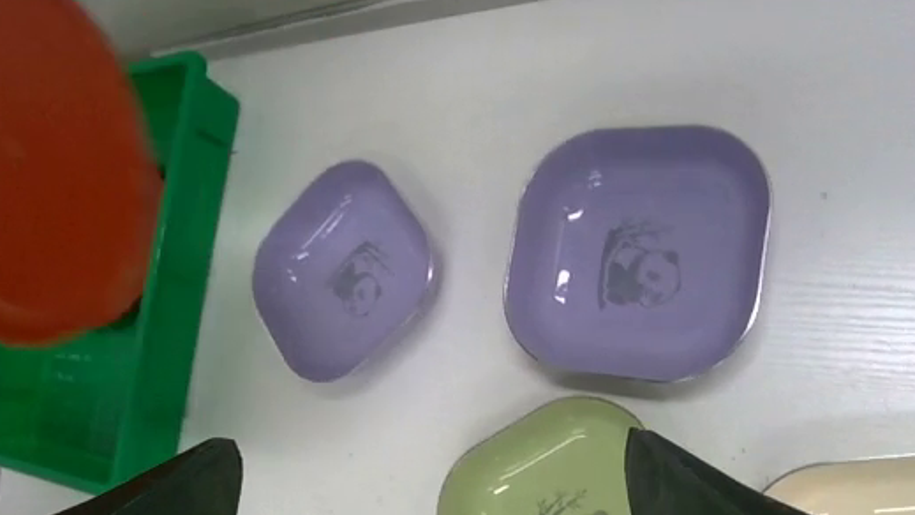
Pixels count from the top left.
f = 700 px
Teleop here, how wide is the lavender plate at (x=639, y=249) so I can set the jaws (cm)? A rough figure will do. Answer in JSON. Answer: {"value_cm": 14}
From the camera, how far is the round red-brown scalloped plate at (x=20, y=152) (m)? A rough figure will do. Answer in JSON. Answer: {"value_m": 0.32}
